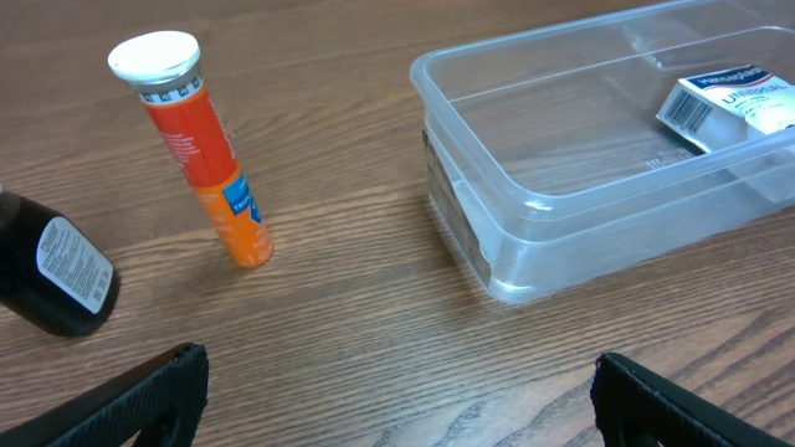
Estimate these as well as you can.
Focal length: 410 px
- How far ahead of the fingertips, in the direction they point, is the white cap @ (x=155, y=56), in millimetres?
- roughly 101 millimetres
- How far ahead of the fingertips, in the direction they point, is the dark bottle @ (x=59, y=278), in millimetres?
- roughly 99 millimetres
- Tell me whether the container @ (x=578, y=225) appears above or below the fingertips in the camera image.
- above
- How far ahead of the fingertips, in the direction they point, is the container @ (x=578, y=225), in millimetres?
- roughly 101 millimetres
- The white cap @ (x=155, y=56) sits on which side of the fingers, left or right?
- left
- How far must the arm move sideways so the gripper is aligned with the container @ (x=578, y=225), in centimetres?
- right: 8.5 centimetres
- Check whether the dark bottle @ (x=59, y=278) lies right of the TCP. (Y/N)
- N
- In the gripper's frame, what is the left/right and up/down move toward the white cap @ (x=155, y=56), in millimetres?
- left: 96 millimetres, up: 62 millimetres
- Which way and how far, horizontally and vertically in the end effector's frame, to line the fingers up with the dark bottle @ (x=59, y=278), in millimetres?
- left: 173 millimetres, down: 42 millimetres
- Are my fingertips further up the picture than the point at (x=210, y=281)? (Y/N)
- N
